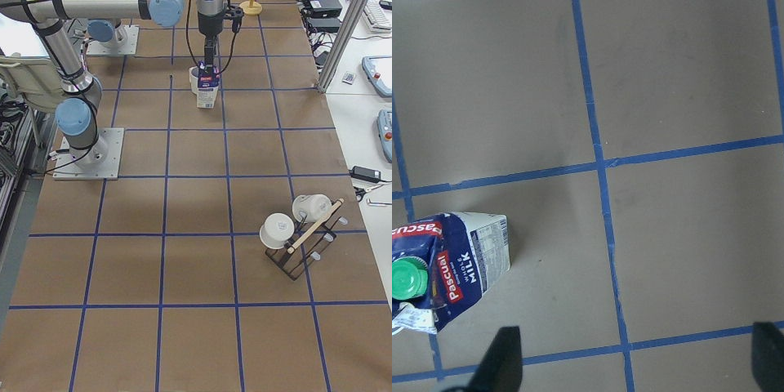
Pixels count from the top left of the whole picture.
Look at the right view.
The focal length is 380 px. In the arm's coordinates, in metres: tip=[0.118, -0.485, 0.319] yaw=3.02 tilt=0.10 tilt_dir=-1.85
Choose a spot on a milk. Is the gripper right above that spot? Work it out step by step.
Milk: at (432, 273)
Going straight down, the gripper lands at: (612, 238)
Error right in the picture ≈ -0.146 m
Error up in the picture ≈ -0.002 m
Picture right, in the arm's axes = (cos(yaw), sin(yaw)) = (cos(3.02), sin(3.02)) = (-0.993, 0.121)
Picture up, in the arm's axes = (-sin(yaw), cos(yaw)) = (-0.121, -0.993)
Move = error right × picture right + error up × picture up = -0.146 × (-0.993, 0.121) + (-0.002) × (-0.121, -0.993) = (0.145, -0.016) m
Target = tip + move = (0.118, -0.485) + (0.145, -0.016) = (0.263, -0.501) m
Distance to move = √(0.145² + (-0.016)²) = 0.146 m
Lined up (within 0.02 m)? 0.146 ≥ 0.02, so no
